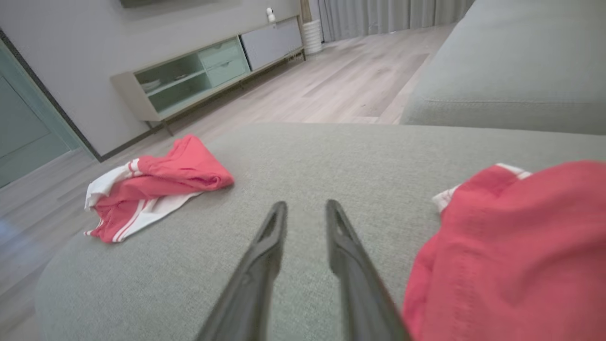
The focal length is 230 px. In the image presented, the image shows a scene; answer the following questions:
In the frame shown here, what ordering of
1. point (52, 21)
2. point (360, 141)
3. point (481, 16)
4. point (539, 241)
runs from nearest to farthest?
point (539, 241)
point (360, 141)
point (481, 16)
point (52, 21)

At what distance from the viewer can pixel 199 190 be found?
1.034 ft

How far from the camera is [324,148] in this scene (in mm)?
336

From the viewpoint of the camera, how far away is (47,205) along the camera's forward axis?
144.8cm

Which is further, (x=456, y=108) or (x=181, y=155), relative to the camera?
(x=456, y=108)

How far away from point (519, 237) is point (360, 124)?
33.3 centimetres

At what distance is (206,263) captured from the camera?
0.23m

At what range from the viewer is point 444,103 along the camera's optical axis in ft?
1.54

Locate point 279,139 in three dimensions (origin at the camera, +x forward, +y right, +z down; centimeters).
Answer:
(41.2, -4.3, -8.8)

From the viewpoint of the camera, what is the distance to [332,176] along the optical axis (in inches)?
10.74

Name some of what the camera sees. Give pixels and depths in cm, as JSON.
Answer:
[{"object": "low cabinet", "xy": [204, 66], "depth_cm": 193.3}]

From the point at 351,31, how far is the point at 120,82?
319.6 centimetres

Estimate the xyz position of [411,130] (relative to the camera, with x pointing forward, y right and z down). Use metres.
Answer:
(0.337, 0.156, -0.086)

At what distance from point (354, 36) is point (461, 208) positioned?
418.9cm

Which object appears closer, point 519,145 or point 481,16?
point 519,145

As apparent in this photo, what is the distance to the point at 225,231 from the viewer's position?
250 millimetres

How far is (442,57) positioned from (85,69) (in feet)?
7.27

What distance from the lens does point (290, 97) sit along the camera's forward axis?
74.40 inches
